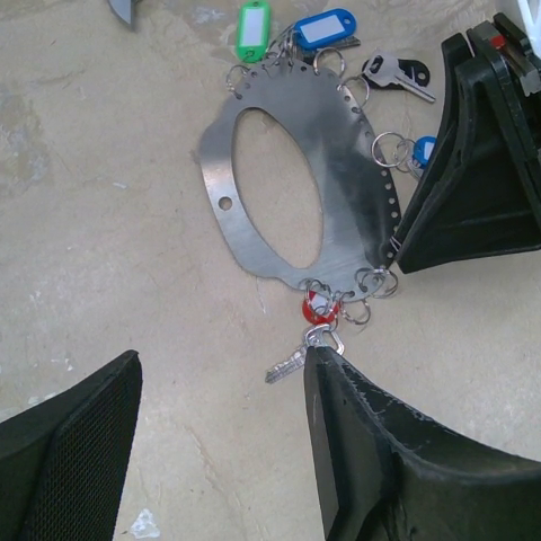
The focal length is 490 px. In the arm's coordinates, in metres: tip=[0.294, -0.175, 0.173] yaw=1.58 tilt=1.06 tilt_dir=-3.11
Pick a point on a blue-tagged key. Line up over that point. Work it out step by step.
Blue-tagged key: at (326, 27)
Where the gripper would land: (245, 367)
Gap right in the image ≈ 0.053 m
Gap up in the image ≈ 0.234 m
Image right, in the arm's axes = (cos(yaw), sin(yaw)) = (cos(1.58), sin(1.58)) = (-0.009, 1.000)
Image up, in the arm's axes = (-sin(yaw), cos(yaw)) = (-1.000, -0.009)
Move = gap right * image right + gap up * image up = 0.053 * (-0.009, 1.000) + 0.234 * (-1.000, -0.009) = (-0.234, 0.051) m
New position = tip + move = (0.294, -0.175) + (-0.234, 0.051) = (0.060, -0.124) m
Distance to move = sqrt((-0.234)^2 + 0.051^2) = 0.239 m
Already lined up (within 0.02 m)? 0.239 >= 0.02, so no
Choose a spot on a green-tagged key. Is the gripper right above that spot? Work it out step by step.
Green-tagged key: at (249, 47)
Where the gripper would land: (245, 367)
Gap right in the image ≈ 0.000 m
Gap up in the image ≈ 0.219 m
Image right, in the arm's axes = (cos(yaw), sin(yaw)) = (cos(1.58), sin(1.58)) = (-0.009, 1.000)
Image up, in the arm's axes = (-sin(yaw), cos(yaw)) = (-1.000, -0.009)
Move = gap right * image right + gap up * image up = 0.000 * (-0.009, 1.000) + 0.219 * (-1.000, -0.009) = (-0.219, -0.002) m
New position = tip + move = (0.294, -0.175) + (-0.219, -0.002) = (0.075, -0.177) m
Distance to move = sqrt((-0.219)^2 + (-0.002)^2) = 0.219 m
Lined up (within 0.02 m)? 0.219 >= 0.02, so no
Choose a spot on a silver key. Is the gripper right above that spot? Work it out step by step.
Silver key: at (382, 70)
Where the gripper would land: (245, 367)
Gap right in the image ≈ 0.092 m
Gap up in the image ≈ 0.202 m
Image right, in the arm's axes = (cos(yaw), sin(yaw)) = (cos(1.58), sin(1.58)) = (-0.009, 1.000)
Image up, in the arm's axes = (-sin(yaw), cos(yaw)) = (-1.000, -0.009)
Move = gap right * image right + gap up * image up = 0.092 * (-0.009, 1.000) + 0.202 * (-1.000, -0.009) = (-0.203, 0.090) m
New position = tip + move = (0.294, -0.175) + (-0.203, 0.090) = (0.091, -0.085) m
Distance to move = sqrt((-0.203)^2 + 0.090^2) = 0.222 m
Lined up (within 0.02 m)? 0.222 >= 0.02, so no
